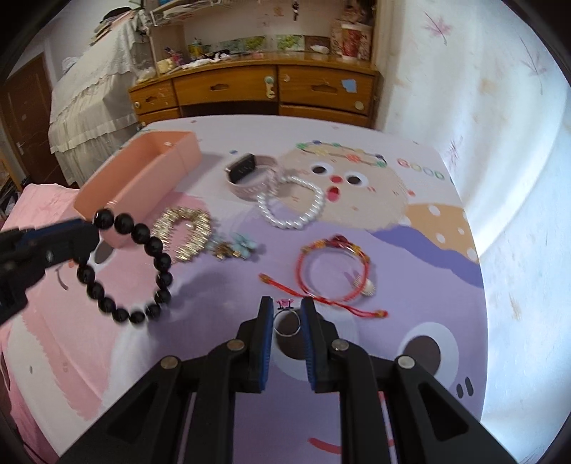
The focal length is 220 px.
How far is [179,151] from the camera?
235 millimetres

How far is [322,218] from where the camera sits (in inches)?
8.37

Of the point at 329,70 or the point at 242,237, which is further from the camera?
the point at 329,70

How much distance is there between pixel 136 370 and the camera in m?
0.127

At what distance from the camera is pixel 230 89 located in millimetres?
671

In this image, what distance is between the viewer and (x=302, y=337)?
149 mm

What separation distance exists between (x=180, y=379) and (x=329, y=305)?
12.4 cm

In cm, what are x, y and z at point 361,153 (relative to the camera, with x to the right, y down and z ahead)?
(10.8, -13.3, 28.4)

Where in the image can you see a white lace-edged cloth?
(93, 106)

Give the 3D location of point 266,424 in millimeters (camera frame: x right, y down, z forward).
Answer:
(-14, 122, 112)

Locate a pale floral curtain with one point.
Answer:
(500, 142)

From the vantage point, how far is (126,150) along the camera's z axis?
25.5cm

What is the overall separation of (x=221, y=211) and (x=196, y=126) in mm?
266

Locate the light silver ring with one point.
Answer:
(286, 323)

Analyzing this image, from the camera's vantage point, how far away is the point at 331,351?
75mm

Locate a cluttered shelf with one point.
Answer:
[249,43]

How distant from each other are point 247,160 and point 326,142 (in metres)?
0.133

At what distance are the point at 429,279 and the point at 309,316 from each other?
0.141 metres

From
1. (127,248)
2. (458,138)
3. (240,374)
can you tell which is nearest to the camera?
(240,374)

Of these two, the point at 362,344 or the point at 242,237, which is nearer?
the point at 362,344

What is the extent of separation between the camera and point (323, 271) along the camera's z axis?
18.0cm
